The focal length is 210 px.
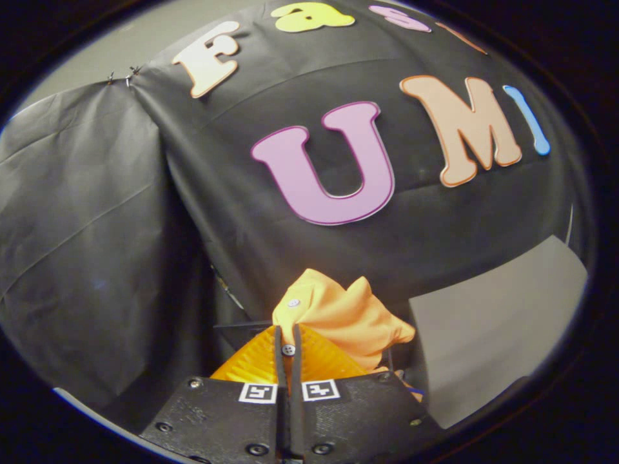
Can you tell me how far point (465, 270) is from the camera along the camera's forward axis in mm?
493

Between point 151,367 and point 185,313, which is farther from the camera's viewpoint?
point 185,313

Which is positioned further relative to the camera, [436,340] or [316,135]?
[316,135]

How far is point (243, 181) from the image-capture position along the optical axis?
46.4cm

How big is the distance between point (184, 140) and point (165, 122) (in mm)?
100

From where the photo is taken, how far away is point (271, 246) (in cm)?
51.7

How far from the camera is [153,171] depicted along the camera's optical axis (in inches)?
14.94

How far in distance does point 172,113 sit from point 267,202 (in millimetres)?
386

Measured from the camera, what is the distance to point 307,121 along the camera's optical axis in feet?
1.337

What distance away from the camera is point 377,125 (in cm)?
38.8

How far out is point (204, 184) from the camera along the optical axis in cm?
44.6

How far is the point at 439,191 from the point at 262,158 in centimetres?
42.3

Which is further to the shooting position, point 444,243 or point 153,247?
point 444,243

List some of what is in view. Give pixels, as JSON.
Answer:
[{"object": "black cloth wall", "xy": [85, 245]}, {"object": "orange garment", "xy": [340, 316]}, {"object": "pale grey panel", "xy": [491, 328]}]

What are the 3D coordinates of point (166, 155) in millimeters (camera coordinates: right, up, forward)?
(-349, 225, 405)

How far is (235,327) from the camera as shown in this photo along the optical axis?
14.27 inches

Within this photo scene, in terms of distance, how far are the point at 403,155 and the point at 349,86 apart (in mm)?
216

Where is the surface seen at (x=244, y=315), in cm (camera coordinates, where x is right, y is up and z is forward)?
(-18.9, -28.2, 55.6)
